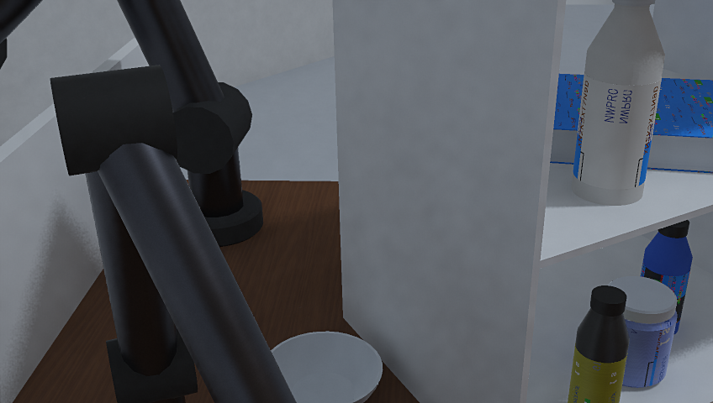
the bottle at (618, 107) z-depth:
24 inches
viewer distance to the jar at (647, 329):
30 inches
3D distance between the jar at (647, 329) and the bowl at (329, 367):
13 inches
lens-to-spot at pixel (707, 393) distance:
31 inches
the spot at pixel (209, 112) or the bowl at (329, 367) farther away:
the spot at pixel (209, 112)
real distance the bottle at (618, 107) to the spot at pixel (52, 37):
112 inches
